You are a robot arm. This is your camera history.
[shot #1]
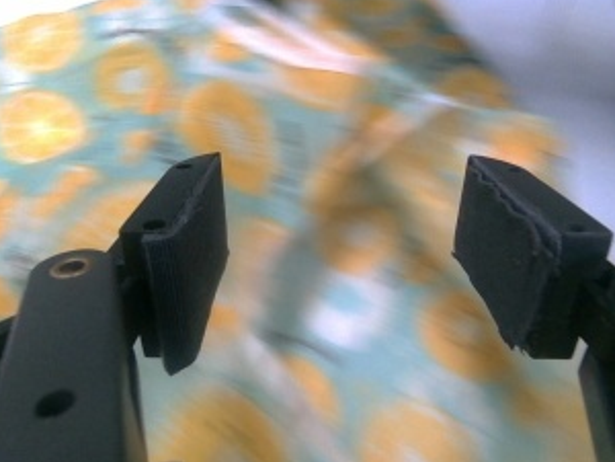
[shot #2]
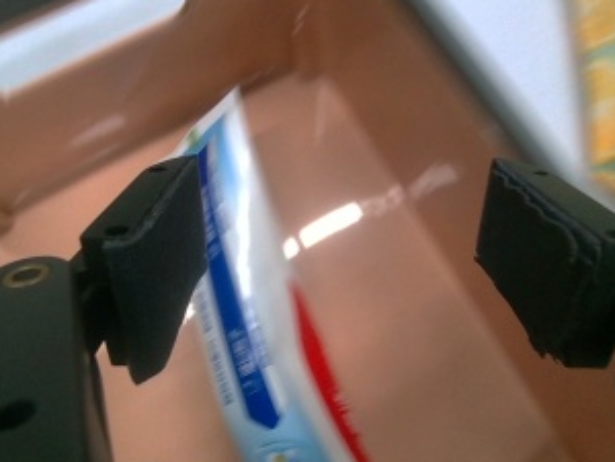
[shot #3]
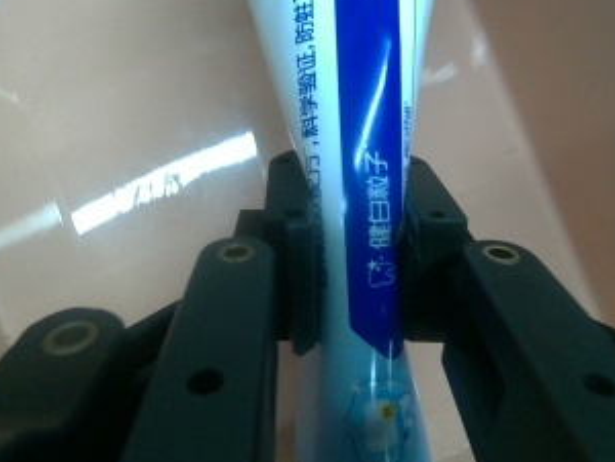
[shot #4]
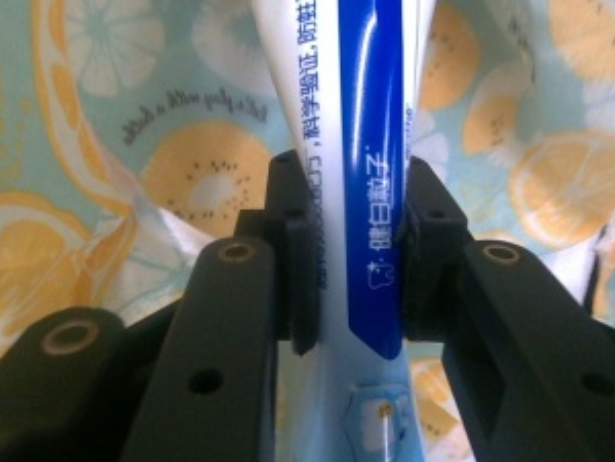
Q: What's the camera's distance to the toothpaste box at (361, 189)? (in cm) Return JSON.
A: {"estimate_cm": 8.5}
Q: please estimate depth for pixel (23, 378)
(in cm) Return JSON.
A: {"estimate_cm": 5.6}
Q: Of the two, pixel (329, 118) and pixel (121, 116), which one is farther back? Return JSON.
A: {"estimate": "pixel (121, 116)"}
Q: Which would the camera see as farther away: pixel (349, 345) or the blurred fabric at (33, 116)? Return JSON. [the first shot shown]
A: {"estimate": "blurred fabric at (33, 116)"}
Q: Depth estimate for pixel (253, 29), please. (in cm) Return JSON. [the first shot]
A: {"estimate_cm": 27.2}
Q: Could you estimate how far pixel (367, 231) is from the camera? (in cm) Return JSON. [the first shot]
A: {"estimate_cm": 21.4}
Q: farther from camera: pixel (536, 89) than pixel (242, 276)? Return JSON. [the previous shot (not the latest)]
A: {"estimate": true}
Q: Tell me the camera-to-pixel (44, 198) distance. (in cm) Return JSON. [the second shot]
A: {"estimate_cm": 20.0}
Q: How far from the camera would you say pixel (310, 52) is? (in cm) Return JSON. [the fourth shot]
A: {"estimate_cm": 8.3}
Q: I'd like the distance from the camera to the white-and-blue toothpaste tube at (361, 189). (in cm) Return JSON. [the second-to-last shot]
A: {"estimate_cm": 8.6}
